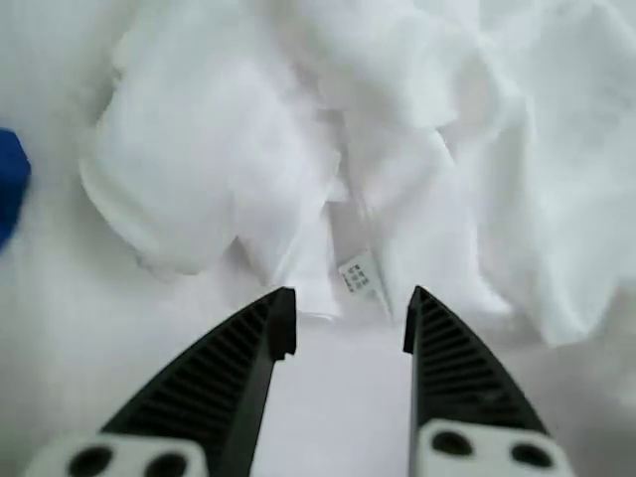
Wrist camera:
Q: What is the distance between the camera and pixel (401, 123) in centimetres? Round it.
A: 18 cm.
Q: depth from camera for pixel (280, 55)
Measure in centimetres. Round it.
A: 18 cm.
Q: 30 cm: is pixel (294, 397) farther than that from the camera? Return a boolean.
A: False
